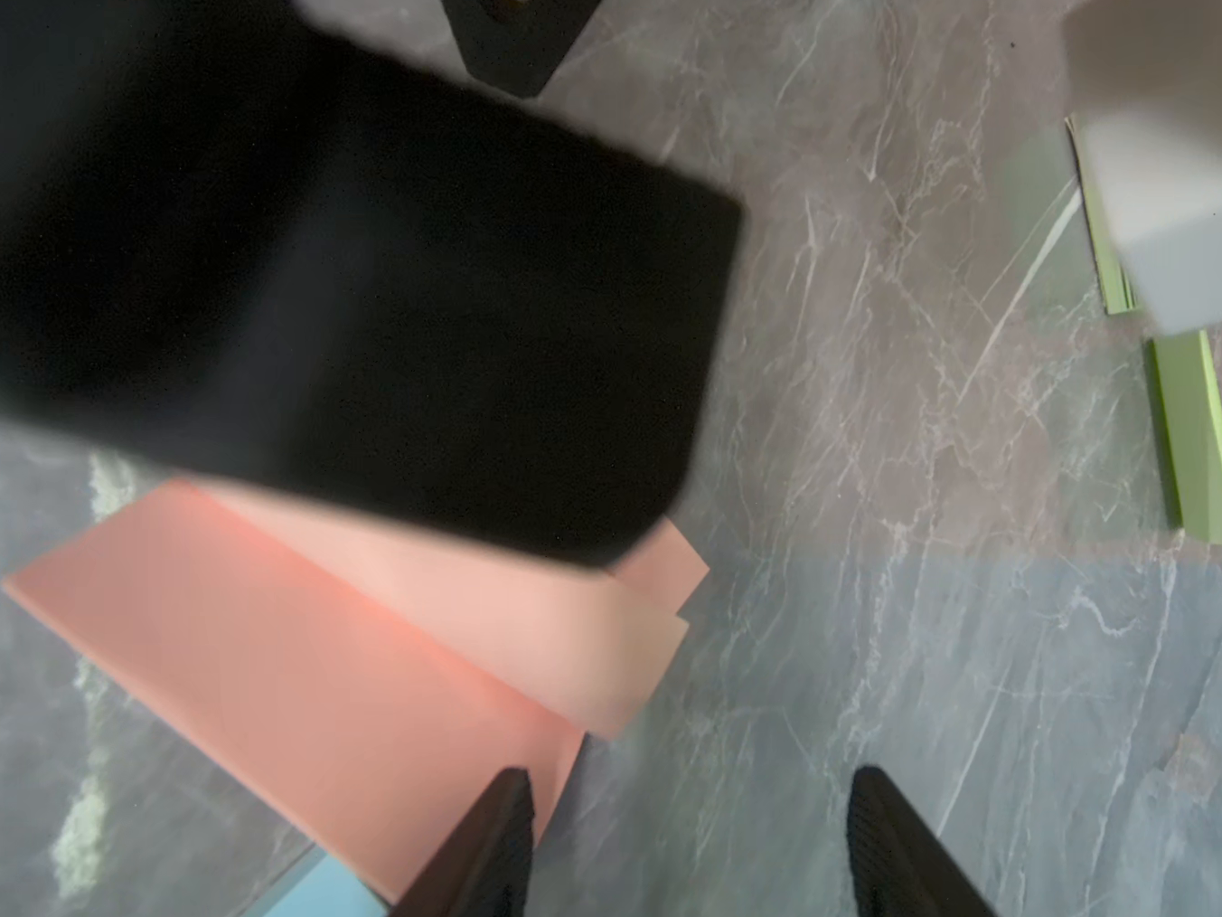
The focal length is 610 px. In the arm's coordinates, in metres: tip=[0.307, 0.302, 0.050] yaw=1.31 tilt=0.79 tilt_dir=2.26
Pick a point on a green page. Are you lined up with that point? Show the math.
Green page: at (1202, 461)
Going straight down, the gripper lands at: (607, 736)
Error right in the image ≈ 0.245 m
Error up in the image ≈ 0.070 m
Image right, in the arm's axes = (cos(yaw), sin(yaw)) = (cos(1.31), sin(1.31)) = (0.258, 0.966)
Image up, in the arm's axes = (-sin(yaw), cos(yaw)) = (-0.966, 0.258)
Move = error right × image right + error up × image up = 0.245 × (0.258, 0.966) + 0.070 × (-0.966, 0.258) = (-0.004, 0.255) m
Target = tip + move = (0.307, 0.302) + (-0.004, 0.255) = (0.303, 0.557) m
Length of the move = √((-0.004)² + 0.255²) = 0.255 m
Lined up (within 0.02 m)? 0.255 ≥ 0.02, so no
